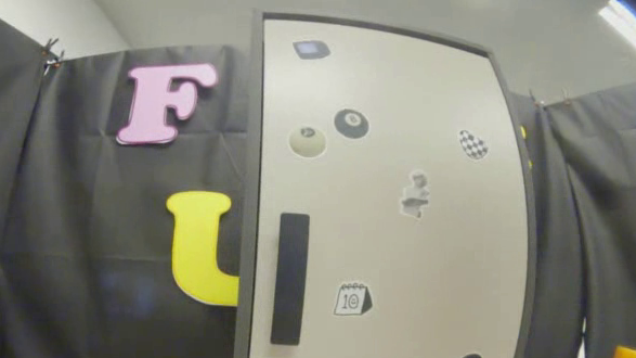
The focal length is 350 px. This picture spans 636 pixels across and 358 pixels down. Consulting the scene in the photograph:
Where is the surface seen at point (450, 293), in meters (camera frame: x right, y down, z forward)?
(0.164, 0.137, 0.371)

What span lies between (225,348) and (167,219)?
0.42 metres

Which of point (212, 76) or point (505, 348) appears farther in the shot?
point (212, 76)

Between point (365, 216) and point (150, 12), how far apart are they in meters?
2.63

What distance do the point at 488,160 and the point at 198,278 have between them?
2.333ft

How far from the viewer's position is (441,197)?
1.326ft

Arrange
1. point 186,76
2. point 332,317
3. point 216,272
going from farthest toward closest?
point 186,76, point 216,272, point 332,317

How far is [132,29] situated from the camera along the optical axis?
226.2cm

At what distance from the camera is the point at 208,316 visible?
76.4 cm

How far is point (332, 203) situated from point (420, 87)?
0.23 meters

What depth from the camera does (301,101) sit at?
0.44 meters

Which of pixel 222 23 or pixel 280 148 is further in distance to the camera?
pixel 222 23

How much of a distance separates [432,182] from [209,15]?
2.45 meters

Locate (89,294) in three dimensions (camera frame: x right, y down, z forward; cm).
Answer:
(-59.0, 32.1, 70.7)

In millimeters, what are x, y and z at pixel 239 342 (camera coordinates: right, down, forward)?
(-82, 206, 341)

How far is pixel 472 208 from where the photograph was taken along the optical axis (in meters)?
0.40

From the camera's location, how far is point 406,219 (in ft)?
1.30

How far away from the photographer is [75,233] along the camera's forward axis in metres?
0.76

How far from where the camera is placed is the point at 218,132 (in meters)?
1.00

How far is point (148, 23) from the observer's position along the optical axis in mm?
2238

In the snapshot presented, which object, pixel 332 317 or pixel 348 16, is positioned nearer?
pixel 332 317

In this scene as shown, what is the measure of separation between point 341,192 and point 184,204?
0.60 meters

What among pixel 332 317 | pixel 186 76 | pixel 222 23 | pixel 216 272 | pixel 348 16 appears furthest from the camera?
pixel 222 23
